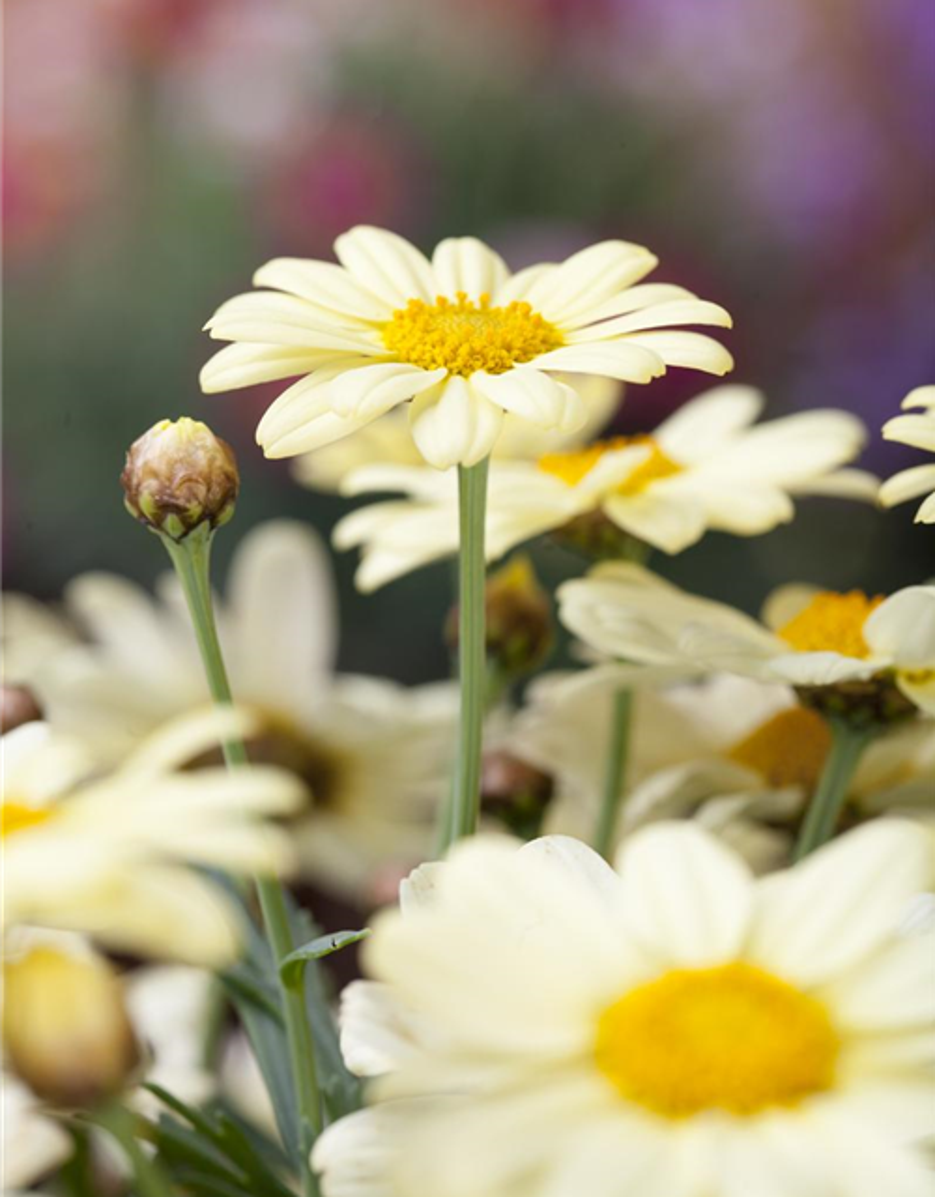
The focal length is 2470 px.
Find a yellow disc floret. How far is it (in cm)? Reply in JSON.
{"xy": [717, 1042], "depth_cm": 15.2}
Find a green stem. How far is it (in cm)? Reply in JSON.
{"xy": [264, 889], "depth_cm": 18.8}
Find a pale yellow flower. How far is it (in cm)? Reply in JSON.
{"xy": [449, 339], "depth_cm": 19.4}
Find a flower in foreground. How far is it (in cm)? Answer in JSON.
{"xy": [623, 485], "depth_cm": 23.6}
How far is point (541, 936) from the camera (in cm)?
15.9
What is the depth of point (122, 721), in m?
0.27
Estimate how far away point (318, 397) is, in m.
0.19
